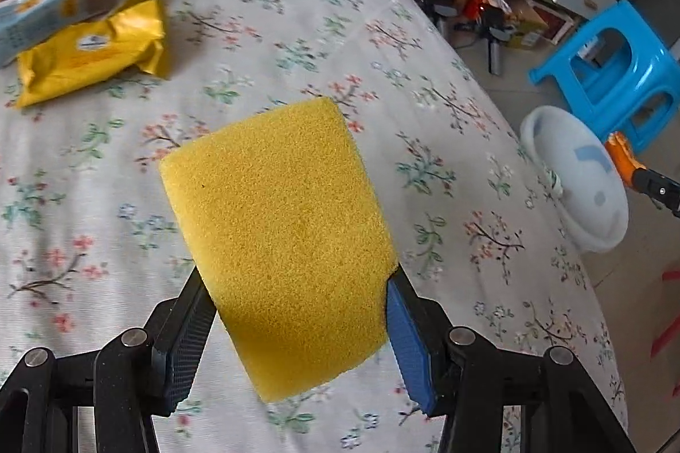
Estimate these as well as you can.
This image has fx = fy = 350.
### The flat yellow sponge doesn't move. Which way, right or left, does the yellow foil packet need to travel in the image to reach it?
right

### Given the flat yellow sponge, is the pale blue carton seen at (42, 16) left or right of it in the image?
left

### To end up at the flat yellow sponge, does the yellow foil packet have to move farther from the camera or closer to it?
closer

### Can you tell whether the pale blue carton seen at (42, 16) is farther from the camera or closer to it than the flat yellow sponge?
farther

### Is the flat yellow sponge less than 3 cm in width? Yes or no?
no

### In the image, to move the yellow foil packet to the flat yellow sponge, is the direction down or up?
down

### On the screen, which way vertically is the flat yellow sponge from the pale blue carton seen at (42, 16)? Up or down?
down

